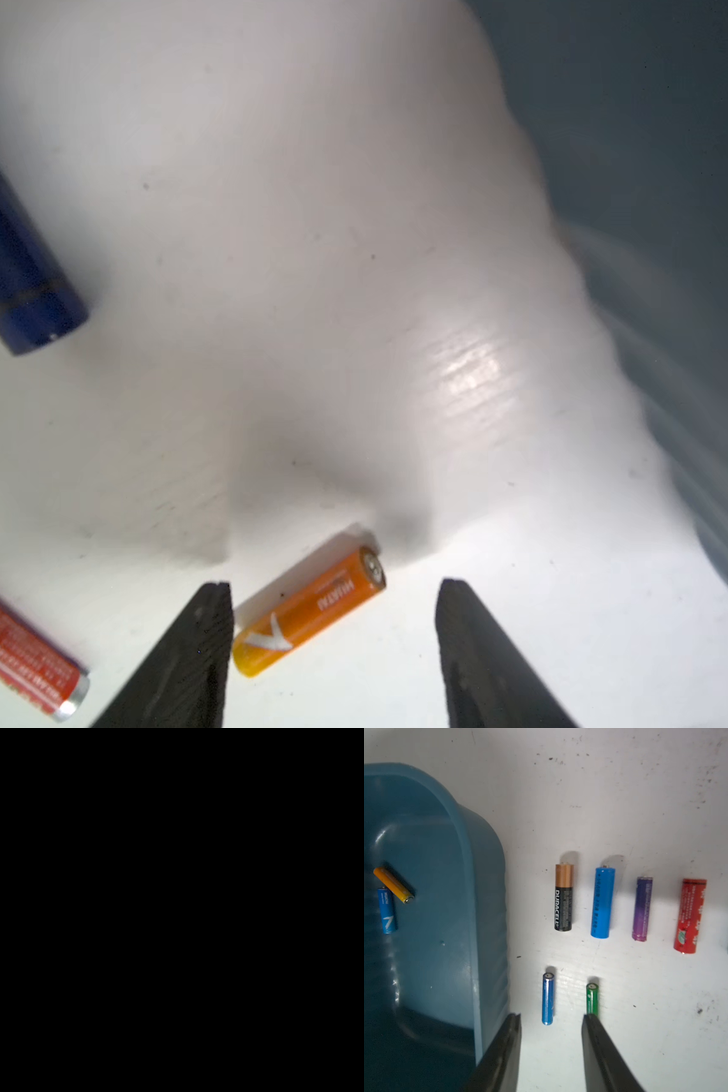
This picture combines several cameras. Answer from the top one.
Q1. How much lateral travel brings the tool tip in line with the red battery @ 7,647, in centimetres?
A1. 8 centimetres to the left.

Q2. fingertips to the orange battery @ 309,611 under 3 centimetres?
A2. Yes.

